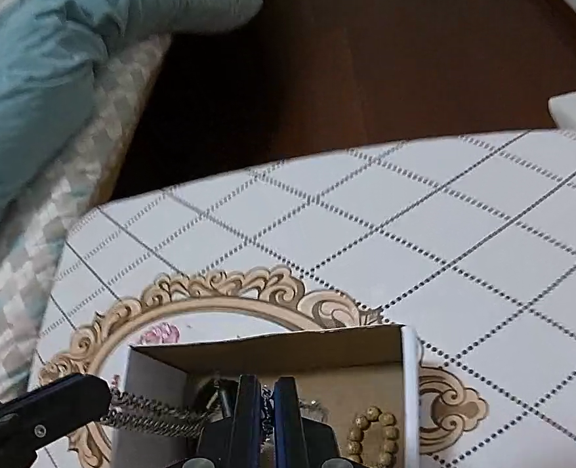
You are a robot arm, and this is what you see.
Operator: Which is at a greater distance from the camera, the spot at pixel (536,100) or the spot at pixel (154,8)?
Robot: the spot at pixel (536,100)
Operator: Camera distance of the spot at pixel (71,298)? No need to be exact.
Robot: 39 centimetres
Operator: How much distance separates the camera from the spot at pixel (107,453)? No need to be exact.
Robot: 28 centimetres
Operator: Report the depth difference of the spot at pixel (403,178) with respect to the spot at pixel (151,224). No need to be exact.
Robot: -8 centimetres
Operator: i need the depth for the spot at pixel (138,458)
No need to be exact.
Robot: 22 centimetres
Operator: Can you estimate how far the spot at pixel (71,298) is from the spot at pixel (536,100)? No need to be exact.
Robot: 107 centimetres
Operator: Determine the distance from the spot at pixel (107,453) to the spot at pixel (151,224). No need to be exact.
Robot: 23 centimetres
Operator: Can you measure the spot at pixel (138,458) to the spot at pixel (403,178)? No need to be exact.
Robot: 29 centimetres
